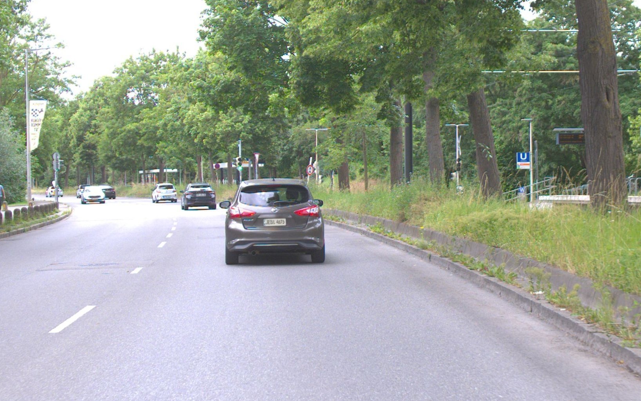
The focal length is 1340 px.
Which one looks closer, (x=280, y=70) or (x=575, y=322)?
(x=575, y=322)

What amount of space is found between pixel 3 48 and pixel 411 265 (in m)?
19.6

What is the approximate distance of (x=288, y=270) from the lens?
2255cm

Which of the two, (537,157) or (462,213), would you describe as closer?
(462,213)

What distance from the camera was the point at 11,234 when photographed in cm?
3914

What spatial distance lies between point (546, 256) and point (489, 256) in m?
3.29

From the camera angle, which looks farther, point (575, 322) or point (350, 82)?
point (350, 82)

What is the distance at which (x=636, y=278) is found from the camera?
42.6 feet

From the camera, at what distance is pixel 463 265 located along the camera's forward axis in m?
21.4

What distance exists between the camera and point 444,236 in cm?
2639

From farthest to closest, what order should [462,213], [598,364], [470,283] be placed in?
1. [462,213]
2. [470,283]
3. [598,364]

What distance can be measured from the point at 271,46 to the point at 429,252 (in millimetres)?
34511

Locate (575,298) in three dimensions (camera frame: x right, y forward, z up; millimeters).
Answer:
(2629, 13887, -1007)

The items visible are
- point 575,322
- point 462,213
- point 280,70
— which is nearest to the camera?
point 575,322

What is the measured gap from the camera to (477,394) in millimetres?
9683

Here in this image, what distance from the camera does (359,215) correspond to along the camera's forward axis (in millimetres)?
42508

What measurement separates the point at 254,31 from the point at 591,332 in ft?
153

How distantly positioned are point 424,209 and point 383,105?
23.3m

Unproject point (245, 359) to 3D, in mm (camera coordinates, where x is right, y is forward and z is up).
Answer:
(-653, 11633, -1366)

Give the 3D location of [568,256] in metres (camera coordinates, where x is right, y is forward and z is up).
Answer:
(3.02, 16.37, -0.68)

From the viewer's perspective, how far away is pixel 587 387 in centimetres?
1000

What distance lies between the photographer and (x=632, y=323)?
11.7 metres

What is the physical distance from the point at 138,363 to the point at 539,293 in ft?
20.2
